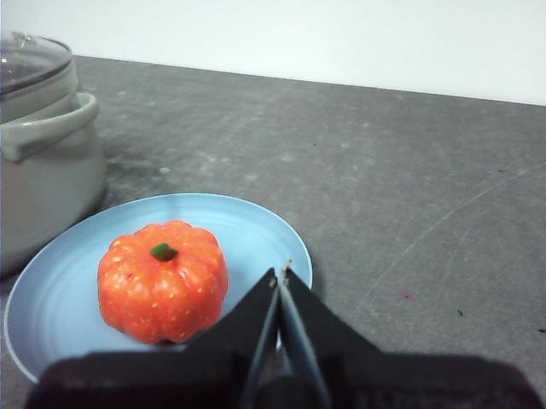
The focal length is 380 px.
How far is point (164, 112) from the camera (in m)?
0.596
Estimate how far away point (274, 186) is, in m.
0.417
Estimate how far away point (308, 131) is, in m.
0.543
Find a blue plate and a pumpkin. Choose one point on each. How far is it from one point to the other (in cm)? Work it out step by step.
Blue plate: pixel (54, 323), depth ≈ 25.4 cm
Pumpkin: pixel (162, 279), depth ≈ 22.1 cm
Offset across the image ≈ 8.9 cm
Depth offset = 25.4 - 22.1 = 3.3 cm
Distance = √(offset across the image² + depth offset²) = √(8.9² + 3.3²) = 9.5 cm
